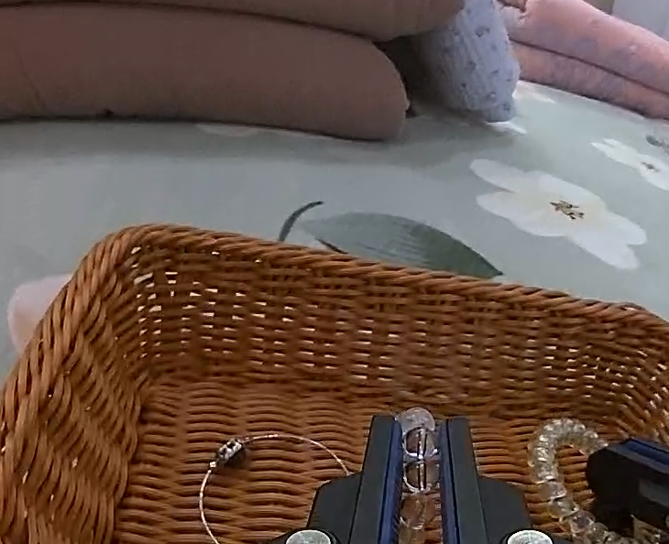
For this image, determine the depth of the point at (204, 212). (in mm) Reply in plain English.

In camera coordinates, the point at (204, 212) has a depth of 383 mm.

Between the point at (85, 477) and the point at (356, 539), which is further from where the shot was taken? Reply in plain English.

Comparing how far the point at (356, 539) and the point at (85, 477) are from the camera, the farther is the point at (85, 477).

The point at (266, 359) vs the point at (575, 20): is the first one nearer the camera? Yes or no?

yes

Can you tell how far the point at (639, 150) is from the camera? (in mm) Reply in plain English.

Relative to the camera, the point at (639, 150) sits at a depth of 878 mm.

Say the depth of the point at (554, 51). (in mm) Reply in plain English.

Seen from the camera, the point at (554, 51) lies at a depth of 1135 mm.

